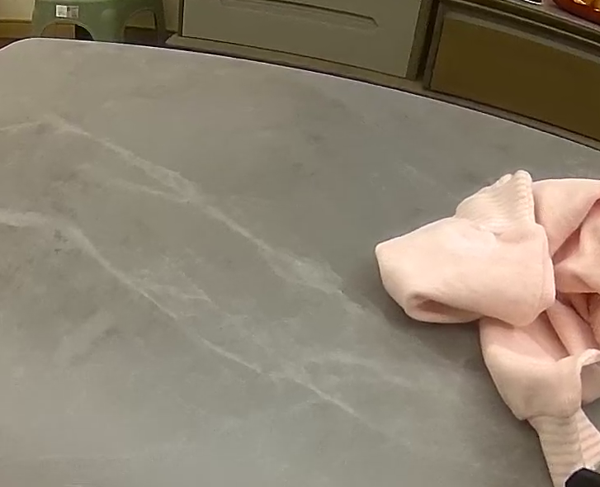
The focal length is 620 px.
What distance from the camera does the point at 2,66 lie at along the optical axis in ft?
1.915

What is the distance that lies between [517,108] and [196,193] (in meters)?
1.144

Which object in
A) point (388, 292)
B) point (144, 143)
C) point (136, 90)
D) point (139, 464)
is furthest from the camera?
point (136, 90)

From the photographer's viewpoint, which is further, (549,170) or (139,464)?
(549,170)

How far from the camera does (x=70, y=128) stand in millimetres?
461

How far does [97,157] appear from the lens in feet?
1.390

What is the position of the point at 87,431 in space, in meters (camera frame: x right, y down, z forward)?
(-0.087, 0.074, 0.233)

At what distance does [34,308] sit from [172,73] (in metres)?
0.343

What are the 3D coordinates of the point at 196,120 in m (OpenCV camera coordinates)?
(-0.081, -0.099, 0.484)

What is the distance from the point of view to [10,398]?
0.792 ft

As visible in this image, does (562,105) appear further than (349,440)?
Yes

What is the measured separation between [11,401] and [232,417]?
0.320 ft

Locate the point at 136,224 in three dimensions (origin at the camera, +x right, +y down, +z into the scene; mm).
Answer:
(-95, -13, 357)

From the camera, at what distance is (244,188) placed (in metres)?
0.404

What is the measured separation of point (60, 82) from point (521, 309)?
1.500 ft

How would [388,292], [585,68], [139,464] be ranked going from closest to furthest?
1. [139,464]
2. [388,292]
3. [585,68]

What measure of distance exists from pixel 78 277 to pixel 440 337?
0.190 metres

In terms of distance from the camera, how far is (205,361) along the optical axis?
27.3 cm

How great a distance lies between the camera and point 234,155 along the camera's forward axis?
1.448 ft

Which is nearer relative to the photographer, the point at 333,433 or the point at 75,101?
the point at 333,433

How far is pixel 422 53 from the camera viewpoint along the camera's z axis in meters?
1.396

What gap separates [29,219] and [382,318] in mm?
217

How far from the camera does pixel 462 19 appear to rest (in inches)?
50.67
